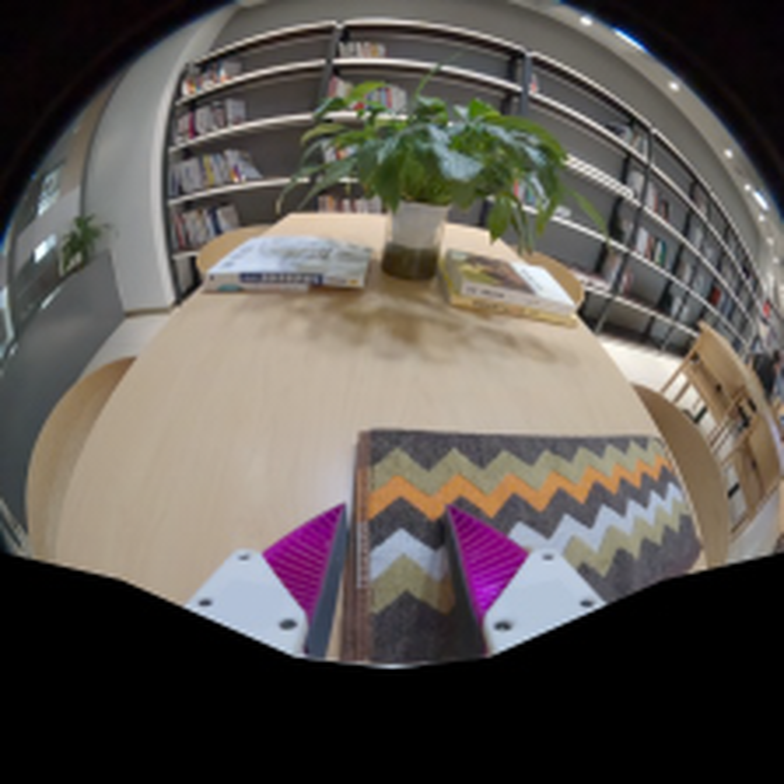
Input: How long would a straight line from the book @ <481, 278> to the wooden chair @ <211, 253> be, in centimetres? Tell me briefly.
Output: The distance is about 64.9 cm.
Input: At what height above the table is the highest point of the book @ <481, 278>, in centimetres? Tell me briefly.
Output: Its top is 4.2 cm up.
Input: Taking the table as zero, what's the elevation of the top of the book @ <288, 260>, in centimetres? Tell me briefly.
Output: It reaches 3.6 cm.
